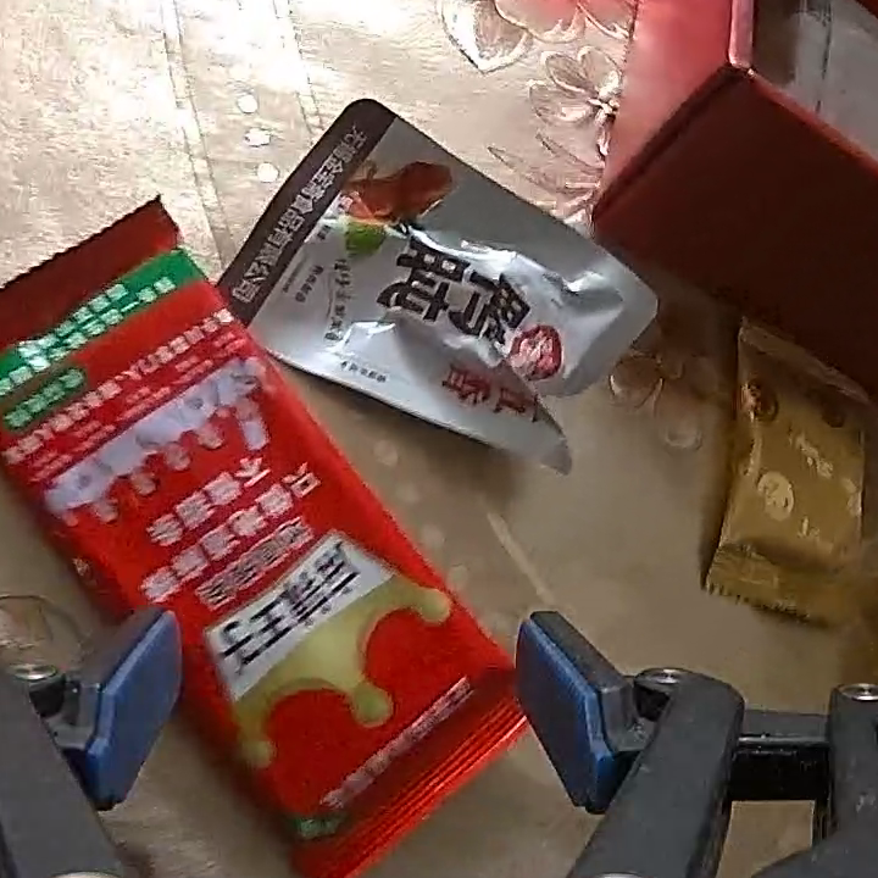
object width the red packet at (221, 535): 5.1 centimetres
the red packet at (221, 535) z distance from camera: 16.4 centimetres
